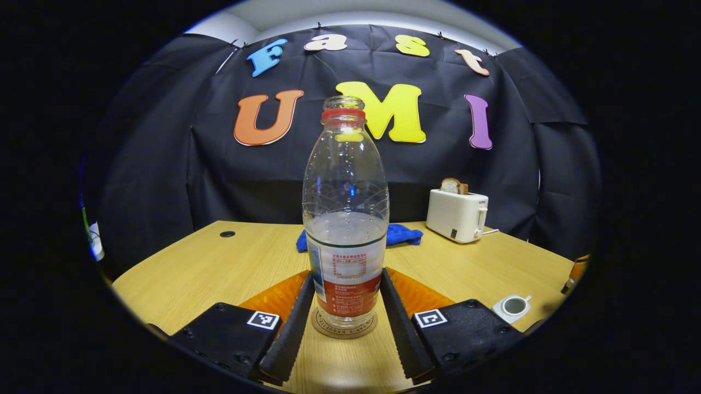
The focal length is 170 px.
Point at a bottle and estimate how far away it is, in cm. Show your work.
Position in the image: (345, 219)
Endpoints: (302, 218), (389, 218)
Apparent span = 389 - 302 = 87 px
Actual span: about 5.3 cm
Depth = focal length * actual span / apparent span = 170 * 5.3 / 87 = 10.4 cm
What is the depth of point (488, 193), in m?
0.604
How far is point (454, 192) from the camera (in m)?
0.463
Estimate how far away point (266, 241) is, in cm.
42.0
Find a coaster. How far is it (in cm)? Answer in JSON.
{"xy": [343, 327], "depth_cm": 12.1}
